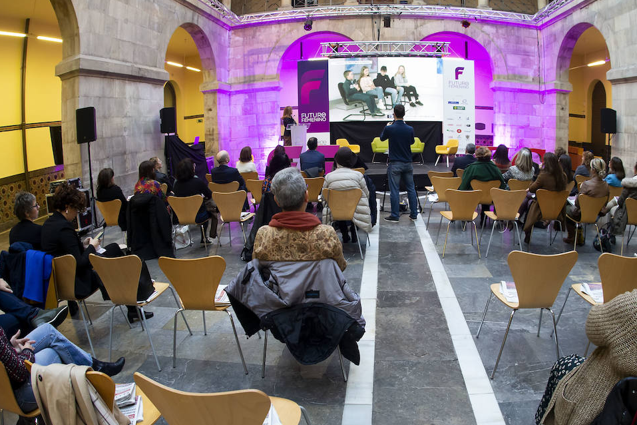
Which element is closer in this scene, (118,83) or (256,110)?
(118,83)

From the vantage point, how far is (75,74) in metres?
9.21

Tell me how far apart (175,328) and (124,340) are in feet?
2.85

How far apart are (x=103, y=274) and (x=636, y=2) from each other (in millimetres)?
10674

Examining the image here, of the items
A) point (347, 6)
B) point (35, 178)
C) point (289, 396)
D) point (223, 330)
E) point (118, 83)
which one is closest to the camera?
point (289, 396)

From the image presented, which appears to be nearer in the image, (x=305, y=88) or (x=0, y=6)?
(x=0, y=6)

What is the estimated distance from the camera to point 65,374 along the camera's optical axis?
2.09 meters

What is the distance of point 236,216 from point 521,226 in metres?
3.86

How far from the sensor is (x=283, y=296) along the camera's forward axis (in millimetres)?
3111

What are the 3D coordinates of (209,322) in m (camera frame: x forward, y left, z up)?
(4.56, 0.90, -0.91)

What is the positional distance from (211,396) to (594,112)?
71.2 ft

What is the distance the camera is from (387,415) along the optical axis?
9.89ft

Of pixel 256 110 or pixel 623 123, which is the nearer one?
pixel 623 123

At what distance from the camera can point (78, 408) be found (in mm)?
2118

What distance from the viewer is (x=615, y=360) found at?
1.86 m

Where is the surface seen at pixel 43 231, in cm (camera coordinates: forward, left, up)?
(428, 205, -15)

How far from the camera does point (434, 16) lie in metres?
16.0

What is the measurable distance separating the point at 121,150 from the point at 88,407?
9.05m

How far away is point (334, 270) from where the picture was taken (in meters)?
3.20

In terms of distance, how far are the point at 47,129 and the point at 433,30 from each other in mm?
10539

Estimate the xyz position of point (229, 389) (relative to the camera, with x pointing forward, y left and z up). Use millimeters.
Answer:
(3399, 548, -1104)

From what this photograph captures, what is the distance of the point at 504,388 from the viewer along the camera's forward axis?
323cm

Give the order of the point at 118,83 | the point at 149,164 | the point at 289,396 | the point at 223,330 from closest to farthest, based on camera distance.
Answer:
the point at 289,396 < the point at 223,330 < the point at 149,164 < the point at 118,83
